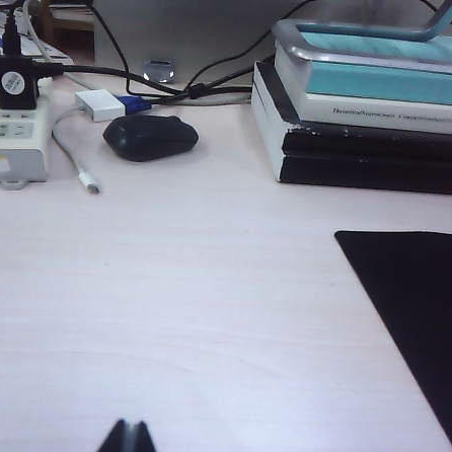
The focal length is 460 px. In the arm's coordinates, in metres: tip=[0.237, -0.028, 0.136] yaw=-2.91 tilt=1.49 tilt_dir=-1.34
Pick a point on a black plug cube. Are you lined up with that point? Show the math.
Black plug cube: at (16, 85)
Spot straight below the gripper: below the image
Offset right in the image: about -0.141 m
Offset up in the image: about 0.378 m
Image right, in the arm's axes = (cos(yaw), sin(yaw)) = (cos(-2.91), sin(-2.91)) = (-0.973, -0.230)
Image up, in the arm's axes = (-sin(yaw), cos(yaw)) = (0.230, -0.973)
Move = offset right * image right + offset up * image up = -0.141 * (-0.973, -0.230) + 0.378 * (0.230, -0.973) = (0.224, -0.335) m
Goal = tip + move = (0.237, -0.028) + (0.224, -0.335) = (0.461, -0.363) m
Distance to move = sqrt(0.224^2 + (-0.335)^2) = 0.403 m
Lined up (within 0.02 m)? 0.403 >= 0.02, so no
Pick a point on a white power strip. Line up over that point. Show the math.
White power strip: at (13, 142)
Spot straight below the gripper: below the image
Offset right in the image: about -0.127 m
Offset up in the image: about 0.307 m
Image right, in the arm's axes = (cos(yaw), sin(yaw)) = (cos(-2.91), sin(-2.91)) = (-0.973, -0.230)
Image up, in the arm's axes = (-sin(yaw), cos(yaw)) = (0.230, -0.973)
Move = offset right * image right + offset up * image up = -0.127 * (-0.973, -0.230) + 0.307 * (0.230, -0.973) = (0.194, -0.270) m
Goal = tip + move = (0.237, -0.028) + (0.194, -0.270) = (0.431, -0.298) m
Distance to move = sqrt(0.194^2 + (-0.270)^2) = 0.332 m
Lined up already (within 0.02 m)? 0.332 >= 0.02, so no
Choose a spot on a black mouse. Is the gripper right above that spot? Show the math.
Black mouse: at (149, 137)
Spot straight below the gripper: below the image
Offset right in the image: about -0.017 m
Offset up in the image: about 0.365 m
Image right, in the arm's axes = (cos(yaw), sin(yaw)) = (cos(-2.91), sin(-2.91)) = (-0.973, -0.230)
Image up, in the arm's axes = (-sin(yaw), cos(yaw)) = (0.230, -0.973)
Move = offset right * image right + offset up * image up = -0.017 * (-0.973, -0.230) + 0.365 * (0.230, -0.973) = (0.100, -0.351) m
Goal = tip + move = (0.237, -0.028) + (0.100, -0.351) = (0.337, -0.379) m
Distance to move = sqrt(0.100^2 + (-0.351)^2) = 0.365 m
Lined up (within 0.02 m)? 0.365 >= 0.02, so no
